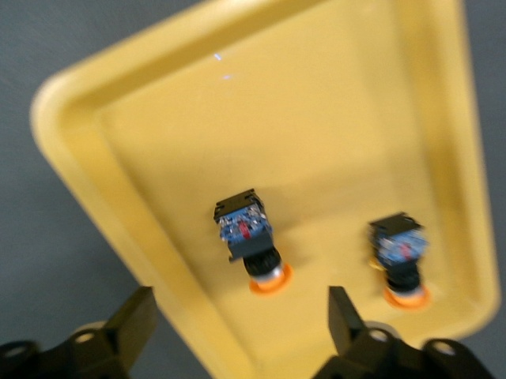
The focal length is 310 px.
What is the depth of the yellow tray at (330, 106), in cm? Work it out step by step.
Actual size ≈ 28.0 cm
Edge pixels: (88, 212), (481, 160)
Size in the image = √((481 − 88)² + (212 − 160)²) = 396 px
Distance from the camera = focal length × actual size / size in the image = 310 × 28.0 / 396 = 21.9 cm
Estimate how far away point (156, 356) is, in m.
0.302
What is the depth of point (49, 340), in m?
0.285
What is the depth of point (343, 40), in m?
0.205
